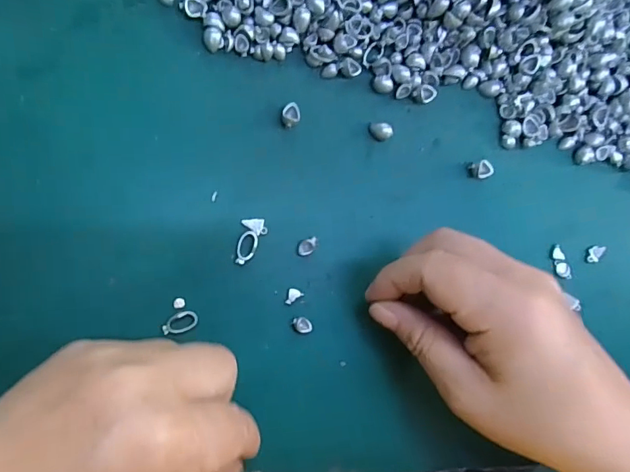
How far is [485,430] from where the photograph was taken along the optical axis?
20.8 cm

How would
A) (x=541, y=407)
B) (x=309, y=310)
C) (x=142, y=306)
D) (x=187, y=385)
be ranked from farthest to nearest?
(x=309, y=310) → (x=142, y=306) → (x=541, y=407) → (x=187, y=385)

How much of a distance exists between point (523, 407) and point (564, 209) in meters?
0.148

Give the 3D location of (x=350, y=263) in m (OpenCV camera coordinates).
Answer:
(0.018, 0.015, 0.257)

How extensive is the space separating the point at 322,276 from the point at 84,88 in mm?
158

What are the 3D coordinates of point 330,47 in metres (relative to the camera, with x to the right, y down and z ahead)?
(0.008, -0.104, 0.256)

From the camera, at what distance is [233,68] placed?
0.804ft

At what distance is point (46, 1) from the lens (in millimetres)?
219

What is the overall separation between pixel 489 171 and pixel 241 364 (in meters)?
0.178

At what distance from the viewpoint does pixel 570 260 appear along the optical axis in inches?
11.67

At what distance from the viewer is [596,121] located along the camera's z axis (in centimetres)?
29.5

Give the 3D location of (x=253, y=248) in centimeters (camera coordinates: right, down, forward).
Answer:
(-3.3, 0.6, 24.0)

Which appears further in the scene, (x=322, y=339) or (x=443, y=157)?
(x=443, y=157)

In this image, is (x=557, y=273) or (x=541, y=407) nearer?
(x=541, y=407)

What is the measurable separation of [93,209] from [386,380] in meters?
0.183

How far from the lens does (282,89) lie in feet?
0.827

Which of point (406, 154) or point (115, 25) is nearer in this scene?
point (115, 25)

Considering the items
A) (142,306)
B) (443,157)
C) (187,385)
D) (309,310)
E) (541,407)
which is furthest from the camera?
(443,157)

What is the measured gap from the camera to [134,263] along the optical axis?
226 mm

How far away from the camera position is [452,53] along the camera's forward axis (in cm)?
27.8

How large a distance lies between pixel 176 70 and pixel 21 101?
0.259 ft

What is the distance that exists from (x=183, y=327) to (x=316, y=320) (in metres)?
0.071

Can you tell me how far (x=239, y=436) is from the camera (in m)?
0.168
